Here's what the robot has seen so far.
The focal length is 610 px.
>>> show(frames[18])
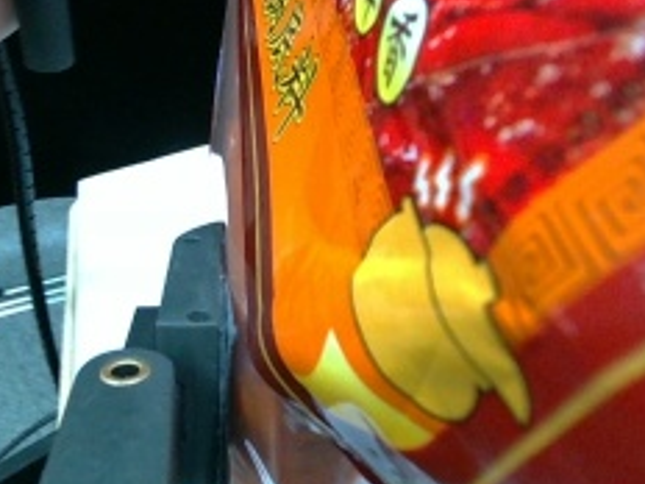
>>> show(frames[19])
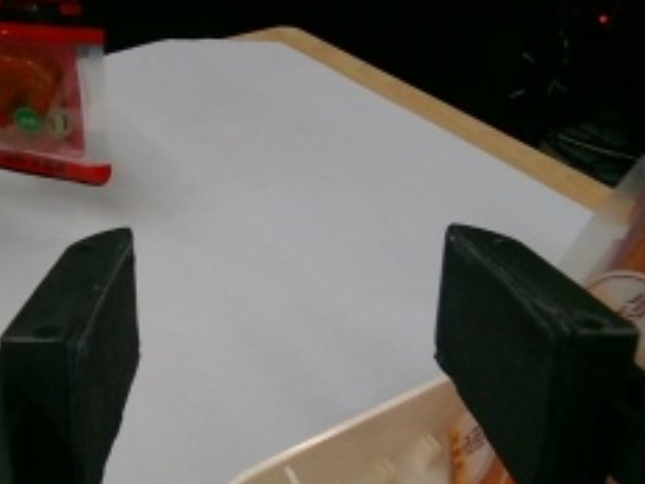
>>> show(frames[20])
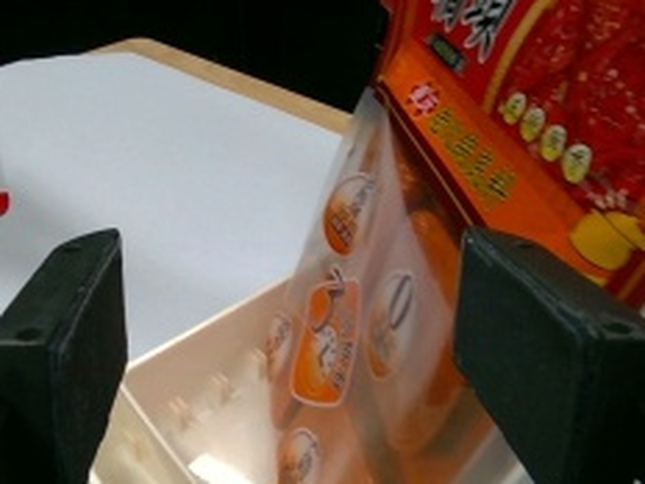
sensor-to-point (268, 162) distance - 50.6 centimeters
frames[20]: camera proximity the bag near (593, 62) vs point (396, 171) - The bag near (593, 62)
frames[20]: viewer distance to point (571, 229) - 13.8 centimeters
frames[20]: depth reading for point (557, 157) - 15.0 centimeters
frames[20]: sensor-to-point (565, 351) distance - 7.4 centimeters
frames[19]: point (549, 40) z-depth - 181.2 centimeters
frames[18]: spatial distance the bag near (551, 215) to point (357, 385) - 2.7 centimeters
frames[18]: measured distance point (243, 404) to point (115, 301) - 29.9 centimeters
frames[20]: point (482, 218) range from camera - 16.9 centimeters
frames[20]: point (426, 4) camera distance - 24.6 centimeters
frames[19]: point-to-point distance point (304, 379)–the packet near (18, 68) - 24.6 centimeters
